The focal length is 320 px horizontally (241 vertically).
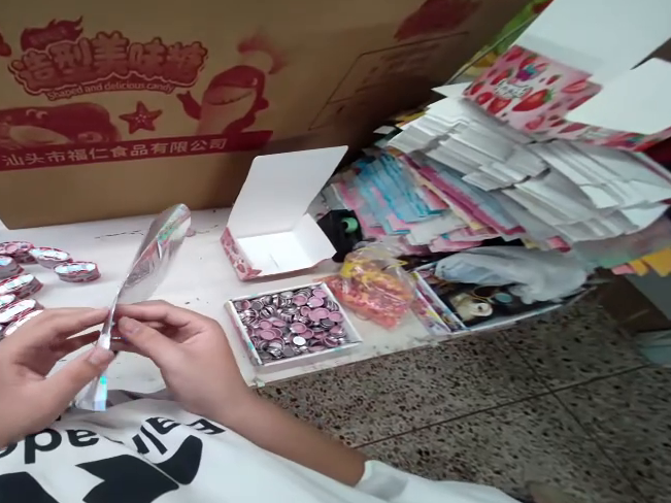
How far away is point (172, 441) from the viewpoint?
0.175m

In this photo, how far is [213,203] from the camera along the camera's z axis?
0.786m

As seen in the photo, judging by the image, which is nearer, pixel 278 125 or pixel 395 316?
pixel 278 125

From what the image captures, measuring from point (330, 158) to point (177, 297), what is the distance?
1.478 ft

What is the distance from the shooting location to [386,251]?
868 millimetres

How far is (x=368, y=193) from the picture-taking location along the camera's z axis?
910mm

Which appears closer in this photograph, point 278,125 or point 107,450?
point 107,450

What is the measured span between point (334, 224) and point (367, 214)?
0.086 m

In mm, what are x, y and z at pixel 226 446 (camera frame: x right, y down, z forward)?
(-53, 153, 177)

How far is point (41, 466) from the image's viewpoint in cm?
11.4

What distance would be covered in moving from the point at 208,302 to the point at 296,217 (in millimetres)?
333

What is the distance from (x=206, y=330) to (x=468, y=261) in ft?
2.475

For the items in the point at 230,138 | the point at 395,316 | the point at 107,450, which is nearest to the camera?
the point at 107,450

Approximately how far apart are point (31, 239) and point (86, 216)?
150 millimetres

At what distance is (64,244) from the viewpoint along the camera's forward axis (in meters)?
0.573

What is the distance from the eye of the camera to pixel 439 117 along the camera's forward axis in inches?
25.88

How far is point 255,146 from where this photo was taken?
66.8cm

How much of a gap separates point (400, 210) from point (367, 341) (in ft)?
1.223

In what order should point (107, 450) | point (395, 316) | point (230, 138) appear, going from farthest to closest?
point (395, 316) > point (230, 138) > point (107, 450)

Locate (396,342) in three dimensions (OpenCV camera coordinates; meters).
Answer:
(0.121, 0.261, 0.838)

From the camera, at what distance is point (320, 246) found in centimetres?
81.7

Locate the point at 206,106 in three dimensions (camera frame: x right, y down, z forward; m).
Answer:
(-0.182, -0.302, 0.513)
